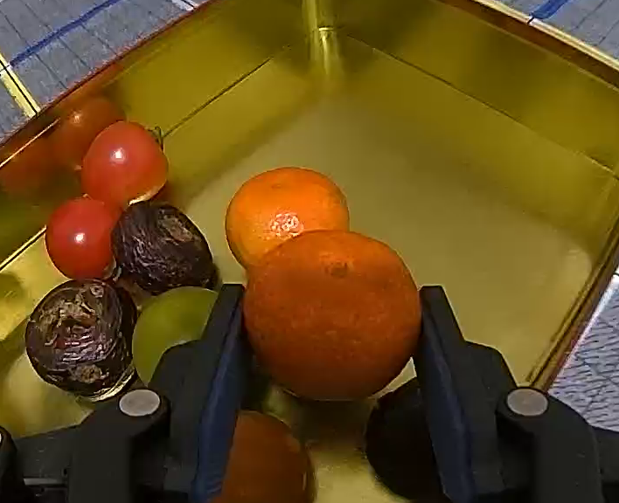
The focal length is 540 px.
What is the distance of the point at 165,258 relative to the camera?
16.2 centimetres

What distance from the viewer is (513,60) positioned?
0.191 m

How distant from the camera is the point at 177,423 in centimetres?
7.9

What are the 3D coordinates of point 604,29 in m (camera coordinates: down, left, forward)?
(-0.117, -0.163, 0.244)

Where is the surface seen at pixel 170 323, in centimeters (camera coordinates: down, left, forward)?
(2.0, 3.8, 14.3)

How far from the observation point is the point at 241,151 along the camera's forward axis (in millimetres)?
217

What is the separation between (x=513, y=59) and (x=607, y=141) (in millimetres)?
50

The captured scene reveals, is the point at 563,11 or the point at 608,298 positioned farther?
the point at 563,11

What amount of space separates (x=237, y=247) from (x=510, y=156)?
0.115 m

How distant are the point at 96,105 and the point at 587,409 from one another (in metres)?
0.202

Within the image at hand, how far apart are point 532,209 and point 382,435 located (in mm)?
101

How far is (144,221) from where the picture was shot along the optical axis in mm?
164

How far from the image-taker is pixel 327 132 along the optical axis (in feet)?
0.717

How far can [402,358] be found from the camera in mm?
106

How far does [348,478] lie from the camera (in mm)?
149

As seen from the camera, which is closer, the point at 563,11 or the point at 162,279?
the point at 162,279

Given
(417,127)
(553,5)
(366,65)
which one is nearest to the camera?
(417,127)

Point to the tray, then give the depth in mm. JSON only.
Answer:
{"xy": [509, 87], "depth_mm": 202}
